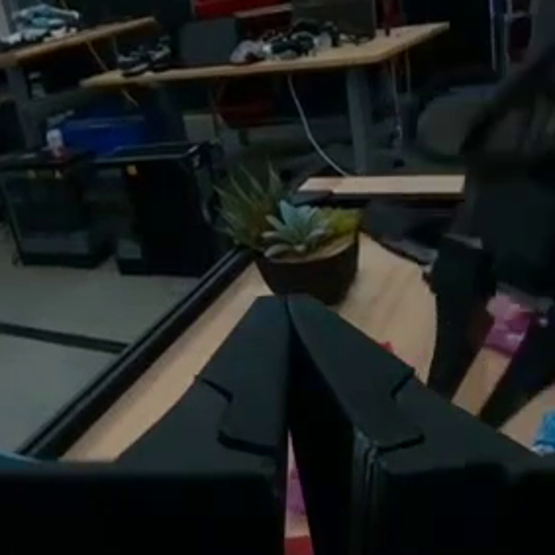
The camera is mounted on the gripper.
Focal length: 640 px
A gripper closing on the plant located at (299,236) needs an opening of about 5.3 cm.
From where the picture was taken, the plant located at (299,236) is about 55.7 cm away.
